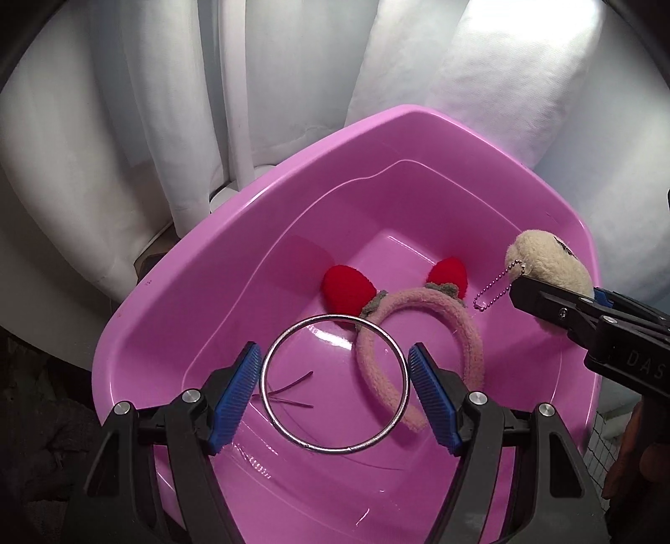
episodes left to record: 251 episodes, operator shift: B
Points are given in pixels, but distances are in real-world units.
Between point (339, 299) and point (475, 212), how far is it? About 0.19 metres
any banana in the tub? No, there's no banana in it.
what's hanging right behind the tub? white curtain
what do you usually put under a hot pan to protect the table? a trivet
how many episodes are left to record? 251 episodes
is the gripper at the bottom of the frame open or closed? It's open, with its blue pads spread apart around a metal ring.
